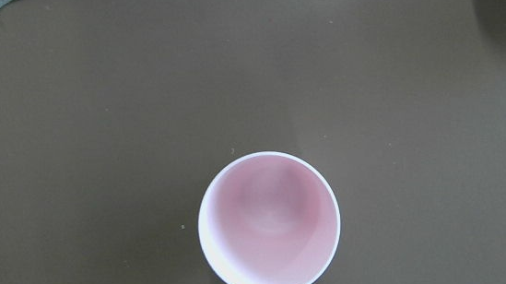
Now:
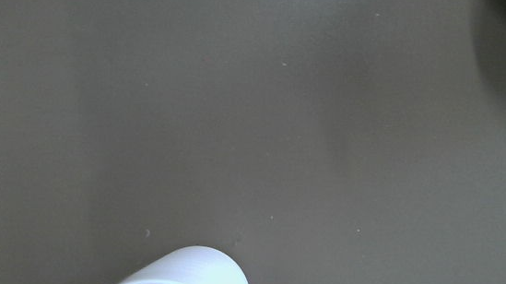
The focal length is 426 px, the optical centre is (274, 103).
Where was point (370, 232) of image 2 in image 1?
[399, 145]
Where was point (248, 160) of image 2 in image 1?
[306, 94]
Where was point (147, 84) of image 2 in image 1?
[228, 40]
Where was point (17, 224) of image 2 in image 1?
[135, 147]
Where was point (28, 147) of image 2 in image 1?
[140, 89]
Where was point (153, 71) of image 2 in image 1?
[232, 30]
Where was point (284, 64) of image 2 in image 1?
[330, 21]
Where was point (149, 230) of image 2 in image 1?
[234, 148]
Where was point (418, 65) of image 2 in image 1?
[432, 19]
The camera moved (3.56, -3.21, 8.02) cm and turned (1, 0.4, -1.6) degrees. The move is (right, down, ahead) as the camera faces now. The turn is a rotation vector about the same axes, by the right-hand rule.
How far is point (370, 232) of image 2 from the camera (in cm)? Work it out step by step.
In image 1: (399, 145)
Lens distortion: small
Without the rotation = (399, 145) rotated by (-1, -0.4, 1.6) degrees = (395, 156)
Shift in y = 156 - 232 = -76 px
Pixels from centre = 156 - 103 = 53 px
Depth = (focal length * move down - pixels from centre * move ahead) / shift = (426 * (-3.21) - 53 * 8.02) / (-76) = (-1367.46 - 425.06) / (-76) = -1792.52 / (-76) = 23.6 cm
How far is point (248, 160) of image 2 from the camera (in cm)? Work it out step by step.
In image 1: (306, 94)
Lens distortion: small
Without the rotation = (306, 94) rotated by (-1, -0.4, 1.6) degrees = (303, 102)
Shift in y = 102 - 160 = -58 px
Pixels from centre = 102 - 103 = -1 px
Depth = (focal length * move down - pixels from centre * move ahead) / shift = (426 * (-3.21) - (-1) * 8.02) / (-58) = (-1367.46 - (-8.02)) / (-58) = -1359.44 / (-58) = 23.4 cm
